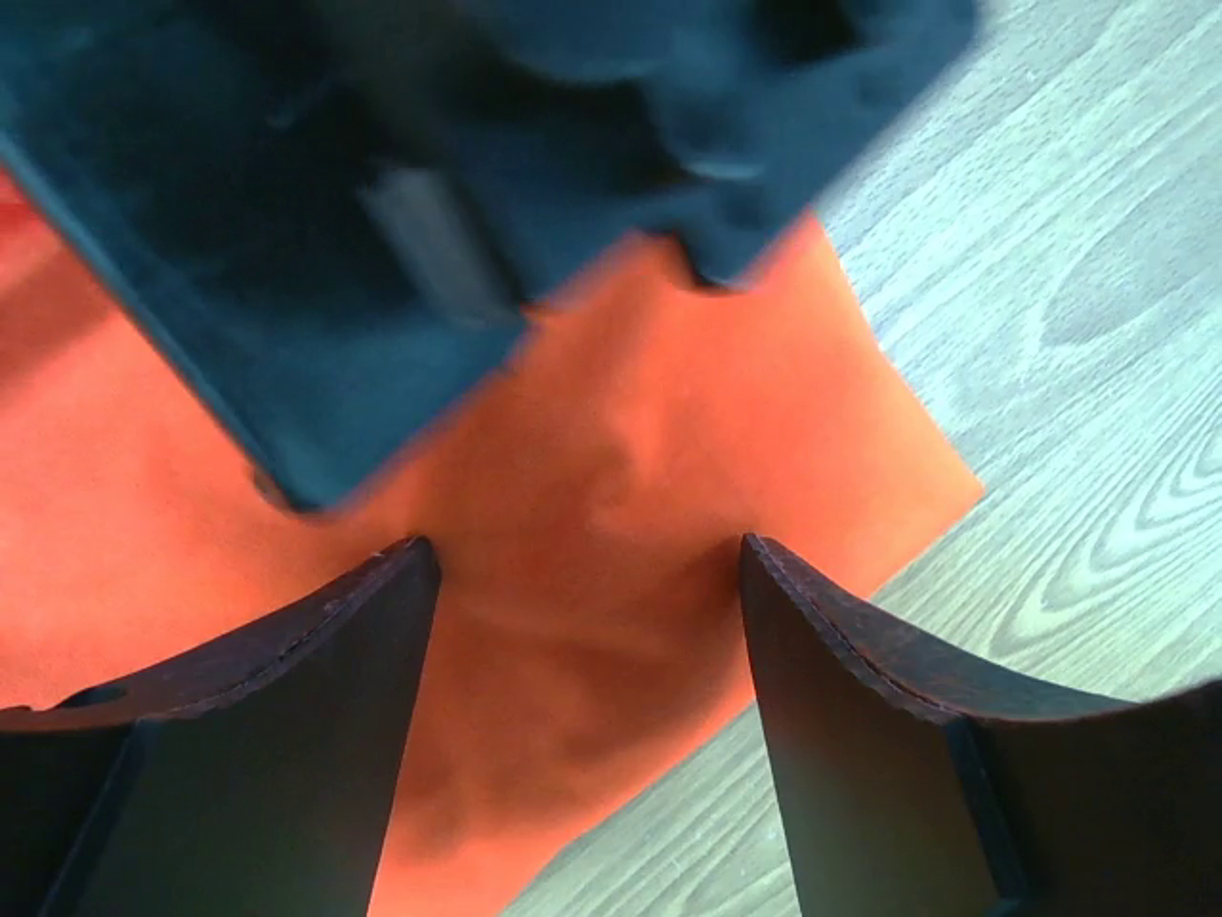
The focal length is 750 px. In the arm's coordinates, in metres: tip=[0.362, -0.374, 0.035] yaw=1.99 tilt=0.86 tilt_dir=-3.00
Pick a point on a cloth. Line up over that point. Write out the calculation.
Cloth: at (663, 421)
Where the gripper would land: (577, 544)
Offset right in the image ≈ 0.019 m
Offset up in the image ≈ 0.025 m
Image right, in the arm's axes = (cos(yaw), sin(yaw)) = (cos(1.99), sin(1.99)) = (-0.407, 0.913)
Image up, in the arm's axes = (-sin(yaw), cos(yaw)) = (-0.913, -0.407)
Move = offset right × image right + offset up × image up = 0.019 × (-0.407, 0.913) + 0.025 × (-0.913, -0.407) = (-0.031, 0.007) m
Goal = tip + move = (0.362, -0.374) + (-0.031, 0.007) = (0.331, -0.367) m
Distance to move = √((-0.031)² + 0.007²) = 0.032 m
Lined up already (within 0.02 m)? 0.032 ≥ 0.02, so no
